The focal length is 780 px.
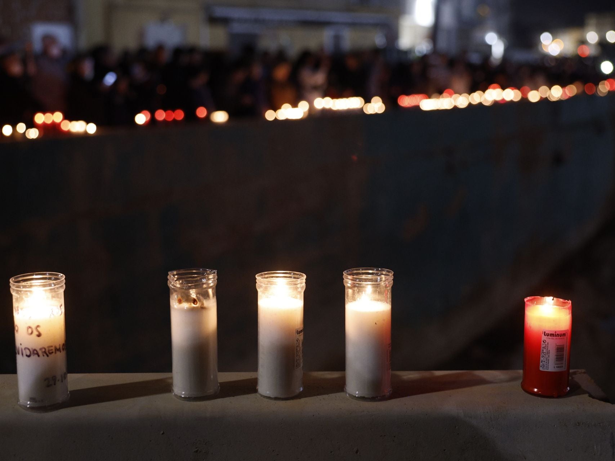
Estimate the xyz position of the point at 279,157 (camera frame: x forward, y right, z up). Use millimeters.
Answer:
(7941, -287, 744)

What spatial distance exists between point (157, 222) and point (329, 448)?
13.8 feet

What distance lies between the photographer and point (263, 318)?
2.68 meters

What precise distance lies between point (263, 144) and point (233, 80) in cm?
260

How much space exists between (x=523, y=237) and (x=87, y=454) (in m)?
12.3

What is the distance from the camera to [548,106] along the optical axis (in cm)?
1437

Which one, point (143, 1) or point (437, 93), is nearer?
point (437, 93)

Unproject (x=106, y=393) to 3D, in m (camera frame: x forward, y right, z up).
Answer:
(2.77, -0.72, -0.58)

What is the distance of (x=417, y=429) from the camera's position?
2.59 m

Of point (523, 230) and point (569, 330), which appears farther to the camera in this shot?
point (523, 230)

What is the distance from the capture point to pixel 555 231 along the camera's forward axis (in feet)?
50.3

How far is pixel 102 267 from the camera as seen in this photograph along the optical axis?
6004 mm

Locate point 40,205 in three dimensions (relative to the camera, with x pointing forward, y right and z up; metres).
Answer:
(5.38, -1.85, 0.18)

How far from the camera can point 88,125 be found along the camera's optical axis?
821 centimetres

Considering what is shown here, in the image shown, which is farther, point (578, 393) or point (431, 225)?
point (431, 225)

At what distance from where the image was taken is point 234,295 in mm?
7565

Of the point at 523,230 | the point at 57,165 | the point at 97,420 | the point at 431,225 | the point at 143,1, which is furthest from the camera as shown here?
the point at 143,1

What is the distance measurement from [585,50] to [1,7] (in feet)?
160

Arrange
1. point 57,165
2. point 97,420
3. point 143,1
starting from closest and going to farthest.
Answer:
1. point 97,420
2. point 57,165
3. point 143,1

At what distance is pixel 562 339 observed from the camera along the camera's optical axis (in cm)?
266

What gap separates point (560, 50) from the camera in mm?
63365

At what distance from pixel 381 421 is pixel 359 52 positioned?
11.6 meters

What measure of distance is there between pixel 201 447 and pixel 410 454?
2.29ft
